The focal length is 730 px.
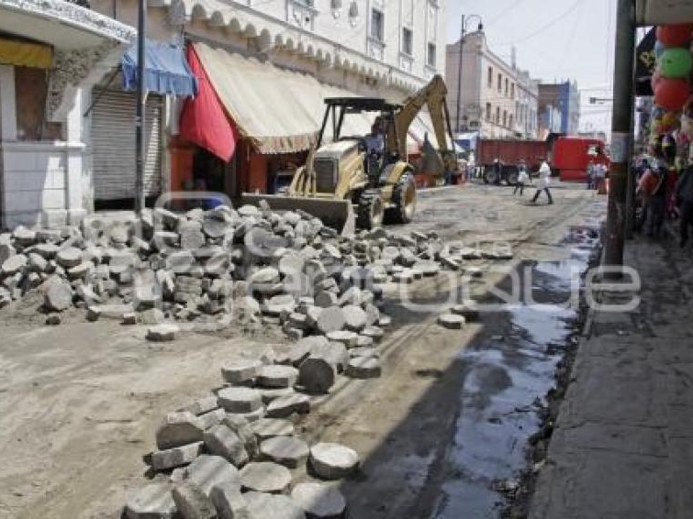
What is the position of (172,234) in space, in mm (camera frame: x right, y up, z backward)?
(-2309, 334, -9685)

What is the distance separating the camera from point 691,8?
31.1 feet

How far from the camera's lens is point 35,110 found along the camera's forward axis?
42.9 ft

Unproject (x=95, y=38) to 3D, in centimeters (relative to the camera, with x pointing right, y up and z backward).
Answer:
(-429, 377, -1248)

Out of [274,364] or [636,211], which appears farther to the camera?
[636,211]

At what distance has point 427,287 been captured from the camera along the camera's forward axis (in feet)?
33.3

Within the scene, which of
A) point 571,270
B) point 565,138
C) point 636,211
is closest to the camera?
point 571,270

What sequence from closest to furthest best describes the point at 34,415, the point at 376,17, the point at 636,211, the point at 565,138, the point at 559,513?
the point at 559,513 → the point at 34,415 → the point at 636,211 → the point at 376,17 → the point at 565,138

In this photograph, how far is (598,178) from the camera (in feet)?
117

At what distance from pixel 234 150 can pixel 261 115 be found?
1.20 metres

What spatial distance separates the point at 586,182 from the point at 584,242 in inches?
1118

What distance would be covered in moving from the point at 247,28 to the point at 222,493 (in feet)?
56.9

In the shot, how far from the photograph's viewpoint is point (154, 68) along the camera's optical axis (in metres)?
14.8

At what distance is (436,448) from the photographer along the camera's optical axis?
472 centimetres

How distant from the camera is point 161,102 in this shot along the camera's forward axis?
55.0ft

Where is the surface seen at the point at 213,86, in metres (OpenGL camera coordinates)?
(-3.10, 4.03, -17.03)

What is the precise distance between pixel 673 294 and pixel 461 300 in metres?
2.55

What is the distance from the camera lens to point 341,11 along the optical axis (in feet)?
83.1

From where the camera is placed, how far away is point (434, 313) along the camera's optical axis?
861 cm

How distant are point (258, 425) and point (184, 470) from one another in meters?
0.78

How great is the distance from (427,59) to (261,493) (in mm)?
32686

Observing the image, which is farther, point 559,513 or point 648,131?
point 648,131

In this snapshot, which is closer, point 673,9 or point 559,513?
point 559,513
